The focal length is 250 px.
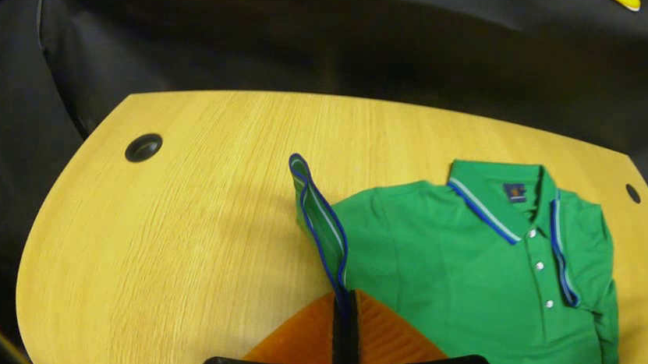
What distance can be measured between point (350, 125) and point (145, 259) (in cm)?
26.9

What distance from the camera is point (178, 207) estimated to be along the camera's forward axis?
199mm

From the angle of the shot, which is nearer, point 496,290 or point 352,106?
point 496,290

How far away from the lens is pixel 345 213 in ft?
0.666

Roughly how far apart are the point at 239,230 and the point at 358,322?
12.8 centimetres

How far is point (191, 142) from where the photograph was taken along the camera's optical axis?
261 mm

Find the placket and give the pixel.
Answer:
[541, 264]

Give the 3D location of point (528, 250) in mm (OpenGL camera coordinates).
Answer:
(204, -75, -179)

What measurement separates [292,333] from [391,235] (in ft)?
0.412

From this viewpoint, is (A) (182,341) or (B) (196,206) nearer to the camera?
(A) (182,341)

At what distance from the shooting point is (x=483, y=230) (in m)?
0.197

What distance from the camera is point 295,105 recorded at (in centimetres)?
31.2

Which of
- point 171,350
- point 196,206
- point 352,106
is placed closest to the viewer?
point 171,350

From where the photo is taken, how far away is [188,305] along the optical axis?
0.143m

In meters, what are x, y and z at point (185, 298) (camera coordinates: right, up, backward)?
(-0.105, -0.096, -0.147)

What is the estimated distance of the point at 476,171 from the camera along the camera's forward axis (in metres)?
0.239

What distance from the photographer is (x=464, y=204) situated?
216 mm

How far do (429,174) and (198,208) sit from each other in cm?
22.6
